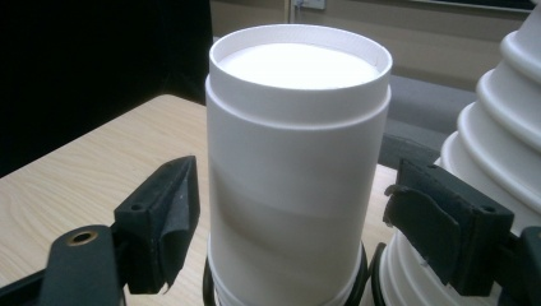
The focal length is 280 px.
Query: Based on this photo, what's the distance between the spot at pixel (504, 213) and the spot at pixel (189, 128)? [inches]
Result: About 19.5 in.
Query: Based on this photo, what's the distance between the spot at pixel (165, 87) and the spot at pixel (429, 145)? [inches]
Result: About 50.8 in.
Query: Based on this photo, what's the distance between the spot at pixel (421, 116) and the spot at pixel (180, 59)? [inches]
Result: About 46.8 in.
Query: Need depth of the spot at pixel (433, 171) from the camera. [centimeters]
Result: 8.4 cm.
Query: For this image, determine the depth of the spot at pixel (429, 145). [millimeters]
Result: About 1299 mm.
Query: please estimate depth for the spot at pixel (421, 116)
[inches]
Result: It's 52.4 in away.
